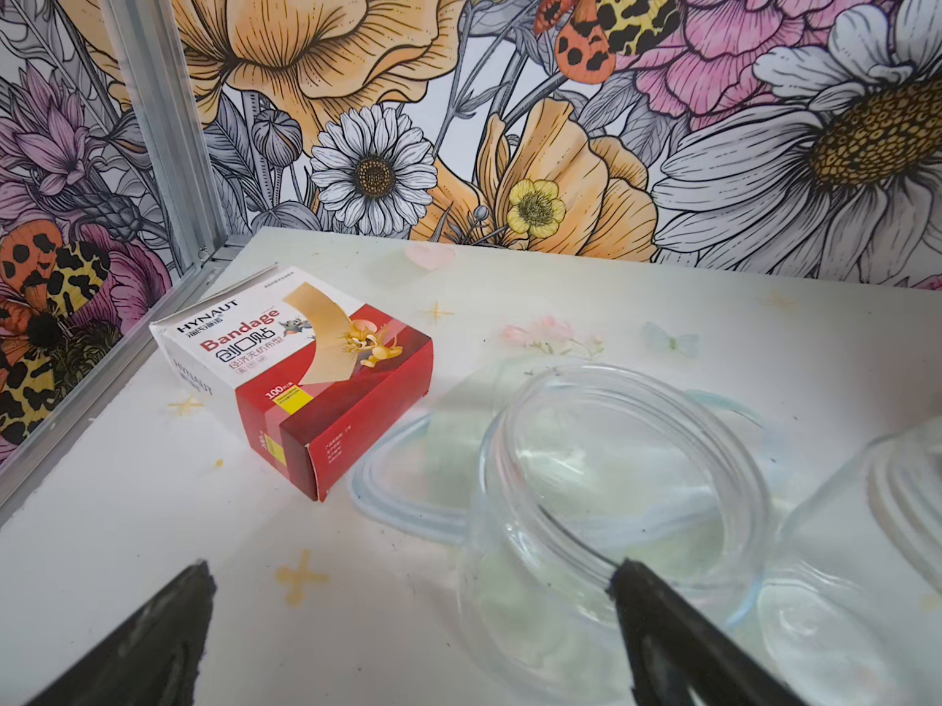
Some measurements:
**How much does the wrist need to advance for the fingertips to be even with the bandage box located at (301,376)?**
13.0 centimetres

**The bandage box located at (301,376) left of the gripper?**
Yes

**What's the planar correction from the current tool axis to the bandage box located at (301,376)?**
Left 6.3 centimetres, down 2.0 centimetres

